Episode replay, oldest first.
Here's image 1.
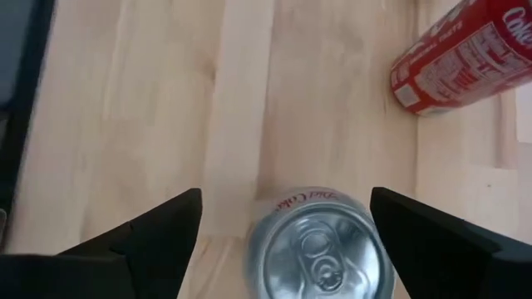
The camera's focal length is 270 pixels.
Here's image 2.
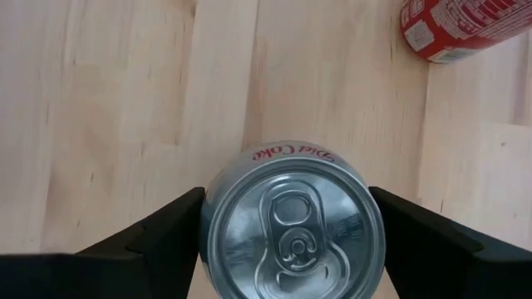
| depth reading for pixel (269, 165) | 8.1 centimeters |
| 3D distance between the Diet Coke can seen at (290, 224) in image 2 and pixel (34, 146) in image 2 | 21.1 centimeters |
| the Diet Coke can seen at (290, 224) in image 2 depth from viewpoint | 8.3 centimeters |
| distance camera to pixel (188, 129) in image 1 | 22.8 centimeters |
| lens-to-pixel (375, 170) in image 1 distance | 23.0 centimeters |
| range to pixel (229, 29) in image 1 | 24.1 centimeters |
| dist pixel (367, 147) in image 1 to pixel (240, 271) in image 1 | 14.7 centimeters |
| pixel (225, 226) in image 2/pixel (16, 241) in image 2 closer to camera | pixel (225, 226) in image 2 |
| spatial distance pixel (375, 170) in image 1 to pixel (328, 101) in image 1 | 7.1 centimeters |
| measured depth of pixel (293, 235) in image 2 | 8.2 centimeters |
